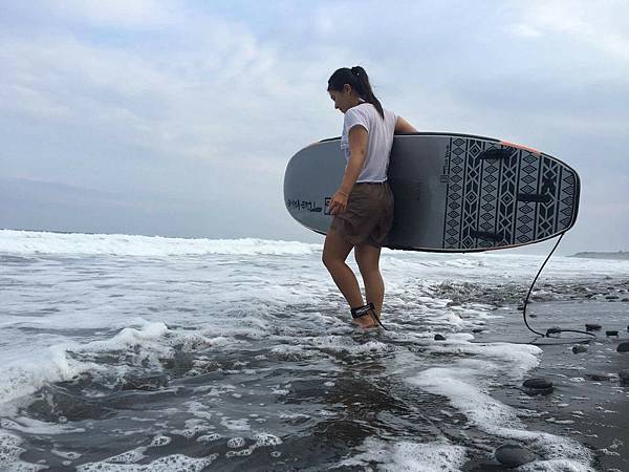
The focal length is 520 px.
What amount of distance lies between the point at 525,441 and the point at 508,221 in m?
2.61

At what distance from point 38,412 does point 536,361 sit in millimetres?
2257

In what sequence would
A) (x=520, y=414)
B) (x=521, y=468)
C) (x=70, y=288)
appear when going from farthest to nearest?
(x=70, y=288)
(x=520, y=414)
(x=521, y=468)

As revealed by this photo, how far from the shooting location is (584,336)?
11.4ft

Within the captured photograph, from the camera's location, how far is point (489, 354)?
2.86m

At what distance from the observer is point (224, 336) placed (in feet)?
10.4

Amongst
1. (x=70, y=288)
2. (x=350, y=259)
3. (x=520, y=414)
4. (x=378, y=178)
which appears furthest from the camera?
(x=350, y=259)

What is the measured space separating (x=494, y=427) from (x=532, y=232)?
2.49 meters

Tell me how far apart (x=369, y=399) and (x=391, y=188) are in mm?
2345

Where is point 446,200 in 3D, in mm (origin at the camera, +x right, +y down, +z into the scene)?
(1021, -272, 4066)

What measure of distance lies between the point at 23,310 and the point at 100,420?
247 cm

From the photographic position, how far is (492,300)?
597 cm

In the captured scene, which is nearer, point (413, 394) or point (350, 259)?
point (413, 394)

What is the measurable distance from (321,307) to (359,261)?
1078 millimetres

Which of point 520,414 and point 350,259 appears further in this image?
point 350,259

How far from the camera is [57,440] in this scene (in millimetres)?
1587

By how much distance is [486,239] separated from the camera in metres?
4.00

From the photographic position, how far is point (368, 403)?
195cm

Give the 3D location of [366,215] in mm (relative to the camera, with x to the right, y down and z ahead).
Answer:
(349, -137, 3521)

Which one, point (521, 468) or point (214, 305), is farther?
point (214, 305)

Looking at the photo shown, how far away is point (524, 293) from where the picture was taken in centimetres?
702

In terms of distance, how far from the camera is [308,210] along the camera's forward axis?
4.77 m

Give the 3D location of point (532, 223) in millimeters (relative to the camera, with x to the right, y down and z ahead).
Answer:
(1609, -89, 3877)
